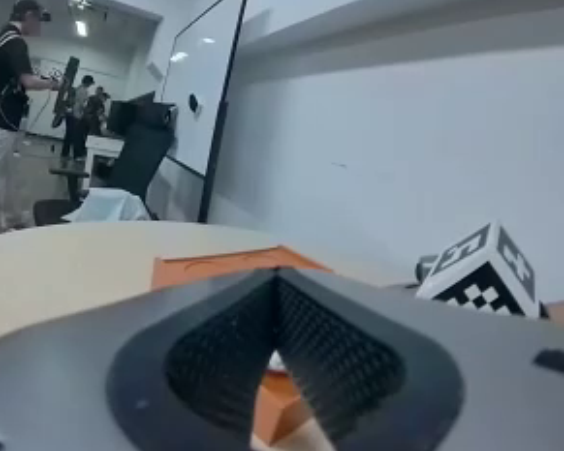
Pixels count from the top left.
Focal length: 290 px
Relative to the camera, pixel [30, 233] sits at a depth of forty-nine centimetres.
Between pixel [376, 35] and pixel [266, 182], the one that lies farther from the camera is pixel [266, 182].
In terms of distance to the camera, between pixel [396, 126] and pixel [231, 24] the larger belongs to pixel [231, 24].
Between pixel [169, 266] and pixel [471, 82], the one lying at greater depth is pixel [471, 82].
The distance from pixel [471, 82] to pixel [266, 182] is ninety-three centimetres.
